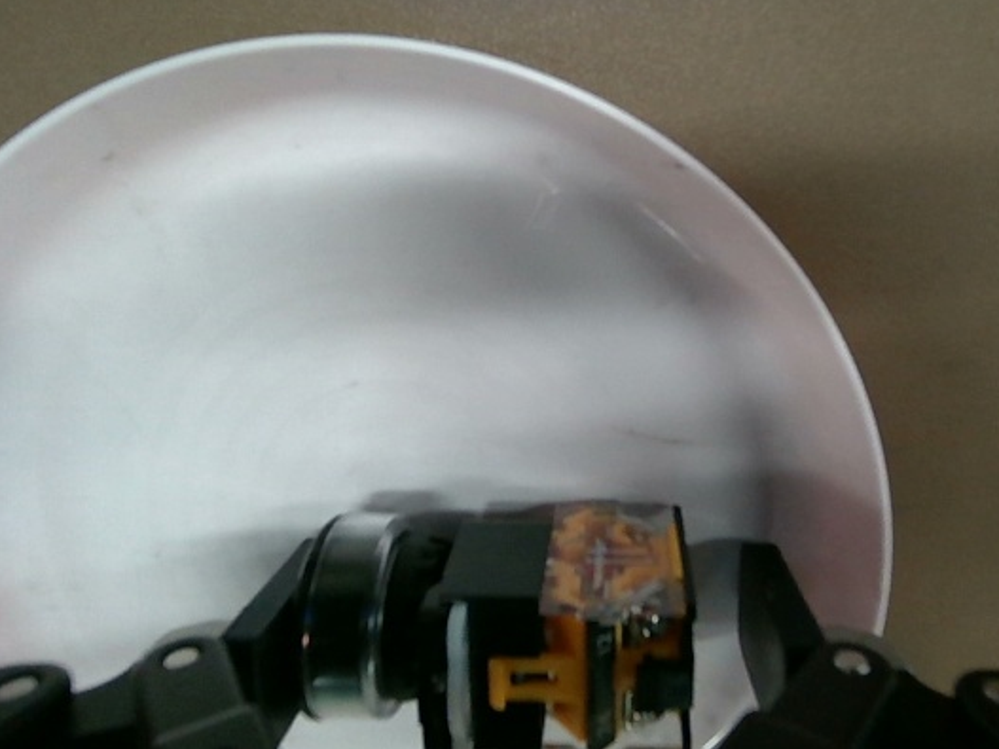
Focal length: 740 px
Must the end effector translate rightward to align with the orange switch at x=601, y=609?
yes
